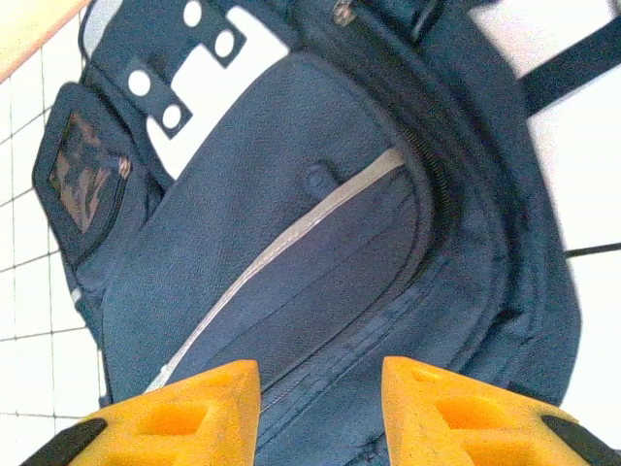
The approach-axis offset between the TCP and the bag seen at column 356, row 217 is 9 cm.
Compared with the fingertips, the bag sits off to the side by 2 cm right.
